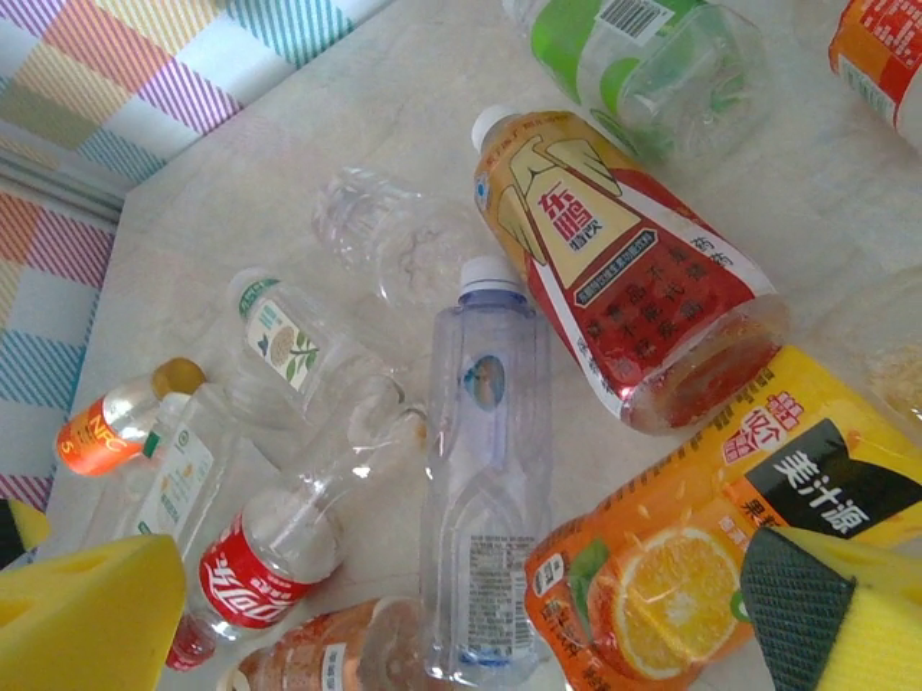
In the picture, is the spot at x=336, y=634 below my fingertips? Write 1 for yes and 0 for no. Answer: 1.
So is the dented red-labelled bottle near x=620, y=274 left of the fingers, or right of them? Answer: Looks like right.
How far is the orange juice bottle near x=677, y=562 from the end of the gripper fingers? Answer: Distance is 4.0 inches.
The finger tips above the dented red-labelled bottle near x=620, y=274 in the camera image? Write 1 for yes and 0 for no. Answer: 0.
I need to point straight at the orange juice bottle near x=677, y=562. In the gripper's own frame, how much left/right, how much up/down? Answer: Go 2.5 inches to the right and 2.3 inches down.
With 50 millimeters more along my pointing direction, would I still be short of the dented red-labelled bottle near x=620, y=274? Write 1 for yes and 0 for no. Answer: 1
